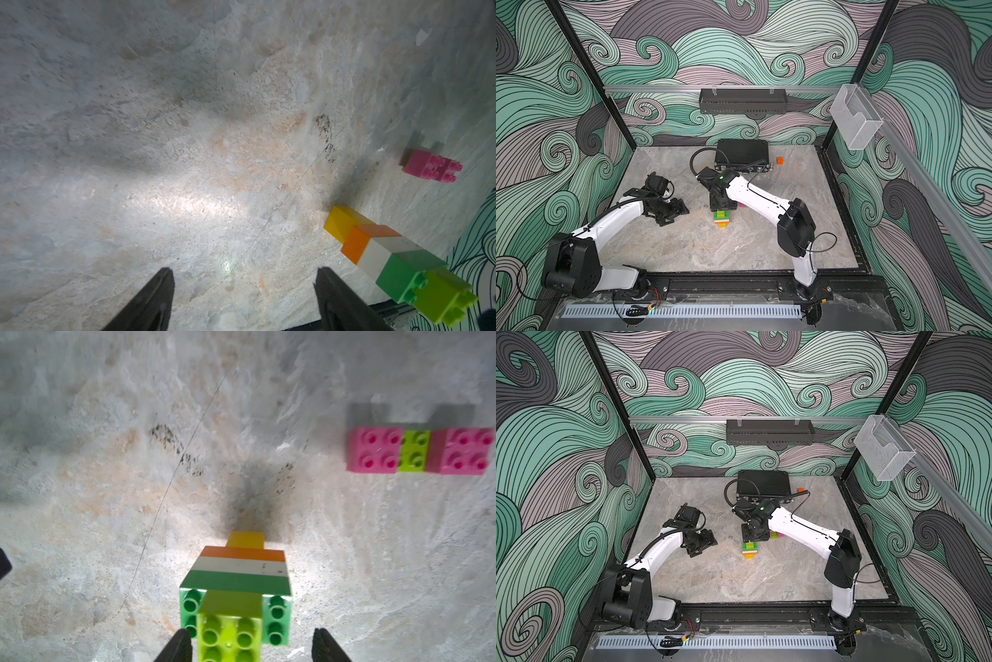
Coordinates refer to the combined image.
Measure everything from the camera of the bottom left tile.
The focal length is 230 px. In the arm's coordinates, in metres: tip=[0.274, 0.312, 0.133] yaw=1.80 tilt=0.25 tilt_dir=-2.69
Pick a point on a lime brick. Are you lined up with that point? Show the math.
Lime brick: pixel (230, 645)
Where the gripper would land: (251, 620)
Gap right in the image: about -0.010 m
Gap up in the image: about -0.013 m
Image right, in the arm's axes = (cos(yaw), sin(yaw)) = (cos(1.80), sin(1.80)) = (-0.227, 0.974)
Image up, in the arm's axes = (-sin(yaw), cos(yaw)) = (-0.974, -0.227)
Move = gap right * image right + gap up * image up = -0.010 * (-0.227, 0.974) + (-0.013) * (-0.974, -0.227) = (0.015, -0.007) m
Target = tip + move = (0.274, 0.312) + (0.015, -0.007) = (0.289, 0.305) m
Distance to move = sqrt(0.015^2 + (-0.007)^2) = 0.017 m
Lined up (within 0.02 m)? 0.017 < 0.02, so yes
